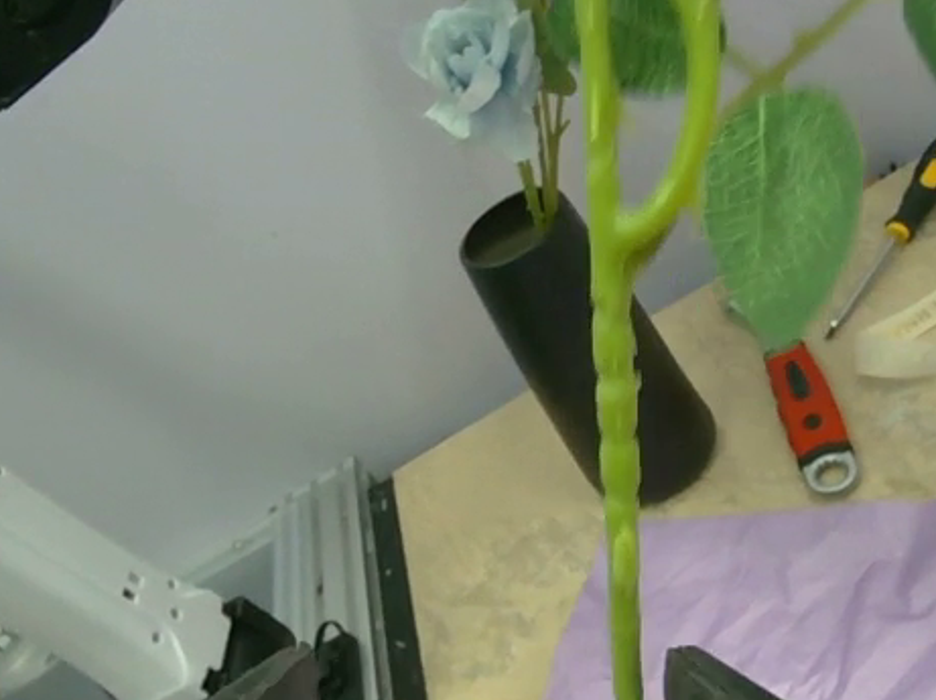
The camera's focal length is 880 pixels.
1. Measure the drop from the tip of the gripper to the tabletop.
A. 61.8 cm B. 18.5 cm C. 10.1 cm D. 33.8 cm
D. 33.8 cm
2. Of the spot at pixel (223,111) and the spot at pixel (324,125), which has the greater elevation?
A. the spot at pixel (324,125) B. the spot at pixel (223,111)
B. the spot at pixel (223,111)
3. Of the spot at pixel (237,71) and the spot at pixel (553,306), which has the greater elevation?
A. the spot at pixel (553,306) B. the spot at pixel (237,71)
B. the spot at pixel (237,71)
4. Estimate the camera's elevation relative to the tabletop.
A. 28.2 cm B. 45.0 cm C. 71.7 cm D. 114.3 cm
B. 45.0 cm
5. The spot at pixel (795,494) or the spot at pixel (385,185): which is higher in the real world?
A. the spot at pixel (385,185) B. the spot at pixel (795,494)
A. the spot at pixel (385,185)
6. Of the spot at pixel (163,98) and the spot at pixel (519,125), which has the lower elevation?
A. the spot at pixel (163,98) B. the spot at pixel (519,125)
B. the spot at pixel (519,125)
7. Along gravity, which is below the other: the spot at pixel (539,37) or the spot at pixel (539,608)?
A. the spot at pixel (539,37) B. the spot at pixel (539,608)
B. the spot at pixel (539,608)
